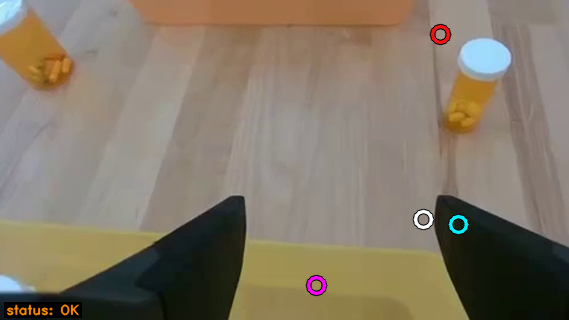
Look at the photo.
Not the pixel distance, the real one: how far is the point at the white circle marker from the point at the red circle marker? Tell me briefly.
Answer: Approximately 6.1 inches.
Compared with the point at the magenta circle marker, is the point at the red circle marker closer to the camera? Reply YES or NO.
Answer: NO
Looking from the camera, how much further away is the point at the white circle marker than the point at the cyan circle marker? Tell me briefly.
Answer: By about 5.2 inches.
